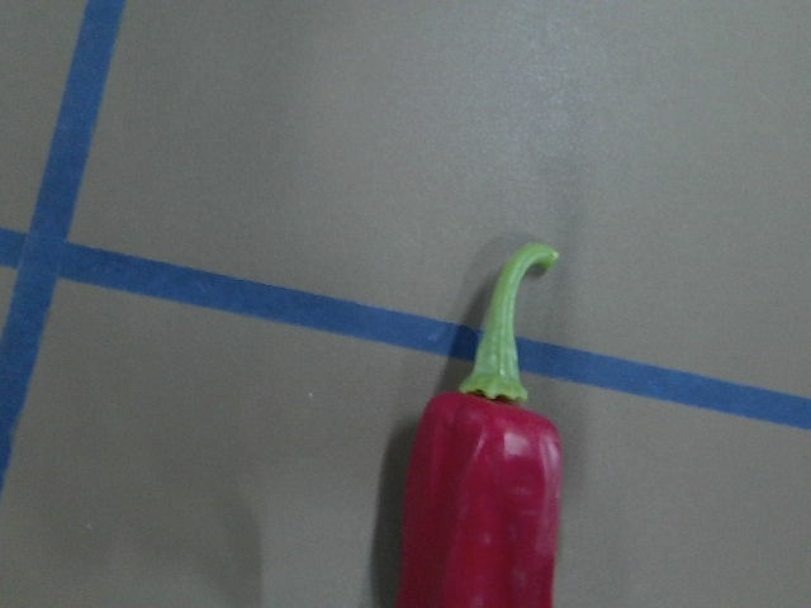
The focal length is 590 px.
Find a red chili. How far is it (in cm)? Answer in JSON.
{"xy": [483, 484], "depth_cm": 13.4}
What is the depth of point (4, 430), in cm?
15.4
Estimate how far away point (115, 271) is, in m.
0.161
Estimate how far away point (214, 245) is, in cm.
16.5
